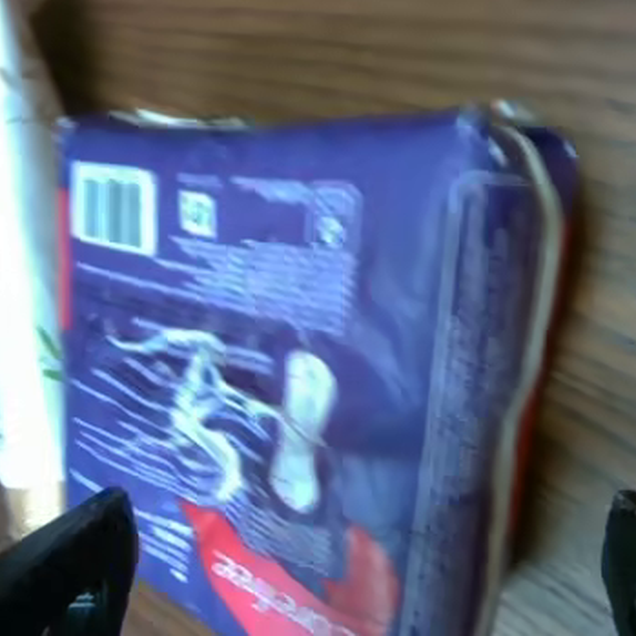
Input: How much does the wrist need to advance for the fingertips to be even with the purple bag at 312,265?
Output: Roughly 2.7 cm.
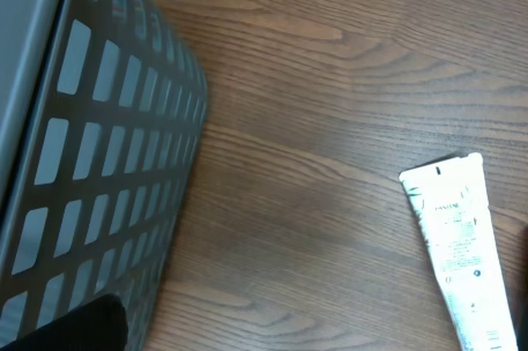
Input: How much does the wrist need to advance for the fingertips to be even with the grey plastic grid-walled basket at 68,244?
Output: Roughly 7.1 cm.
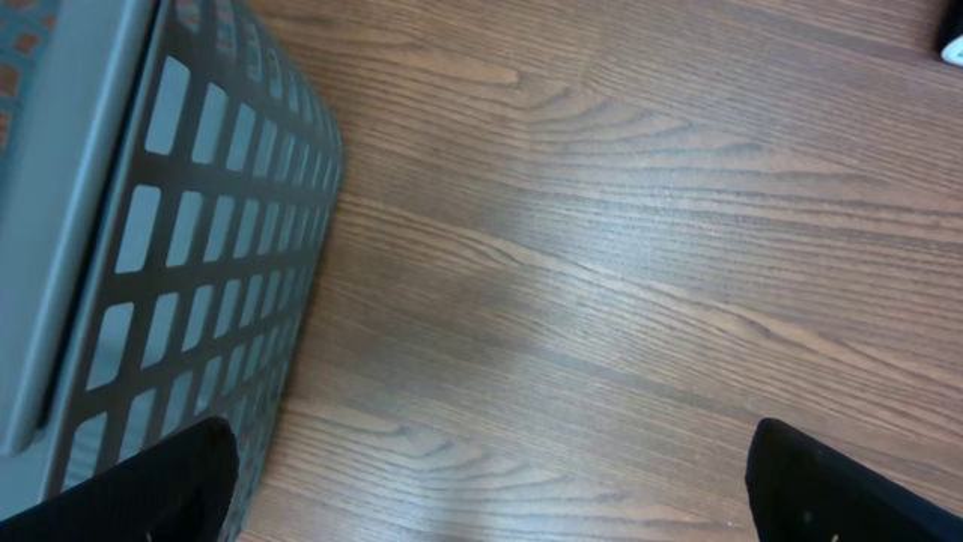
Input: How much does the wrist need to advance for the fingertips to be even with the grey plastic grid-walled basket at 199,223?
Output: Roughly 9.2 cm.
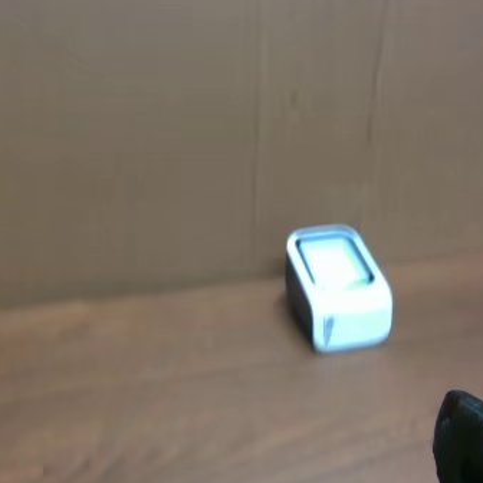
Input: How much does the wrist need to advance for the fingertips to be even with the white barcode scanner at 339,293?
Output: Roughly 35.3 cm.
